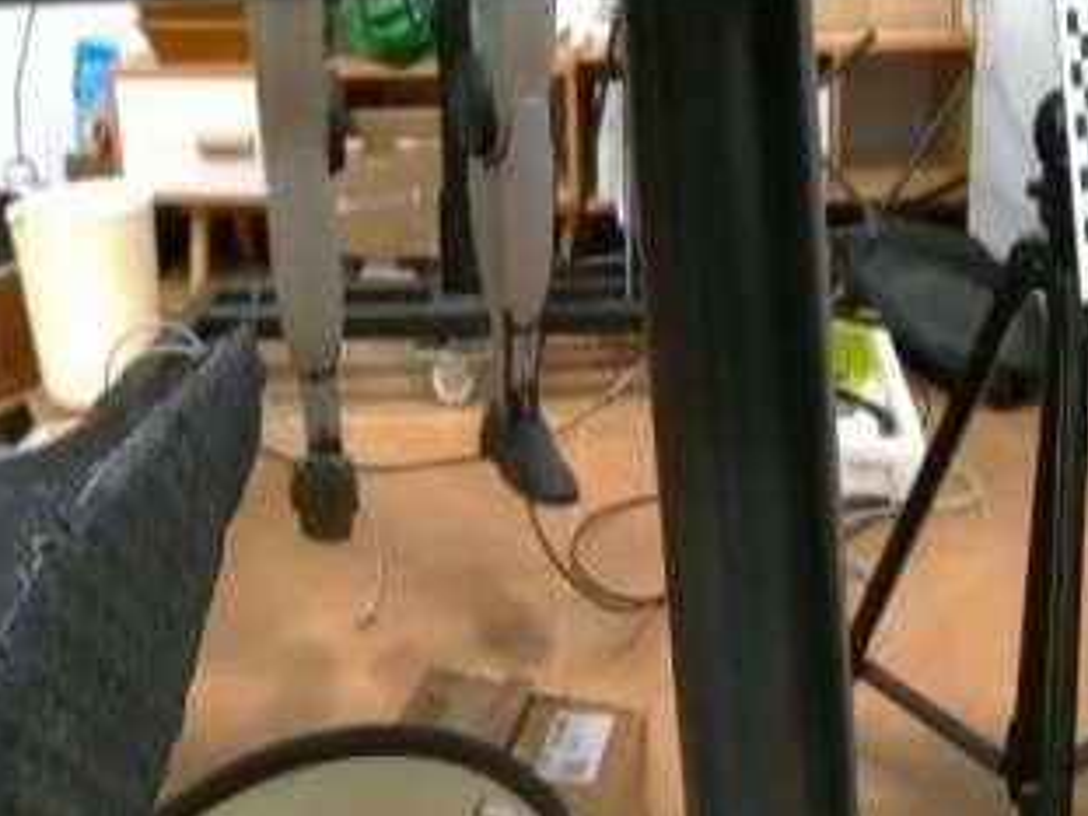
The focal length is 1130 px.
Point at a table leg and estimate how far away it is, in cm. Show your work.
Position in the image: (743, 565)
Edges: (667, 559), (838, 547)
Apparent size = √((838 - 667)² + (559 - 547)²) = 171 px
Real size ≈ 4.4 cm
Depth = focal length · real size / apparent size = 1130 · 4.4 / 171 = 29.1 cm
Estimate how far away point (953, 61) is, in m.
2.292
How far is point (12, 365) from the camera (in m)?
2.064
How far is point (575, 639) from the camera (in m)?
1.444
